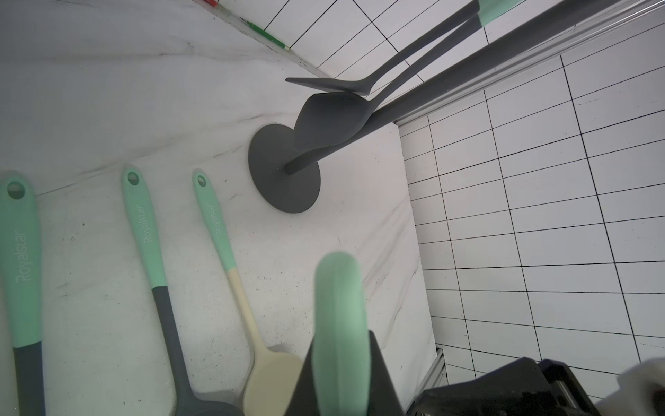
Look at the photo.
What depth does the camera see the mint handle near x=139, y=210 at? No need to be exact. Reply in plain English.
From where the picture was taken, the mint handle near x=139, y=210 is about 224 millimetres away.
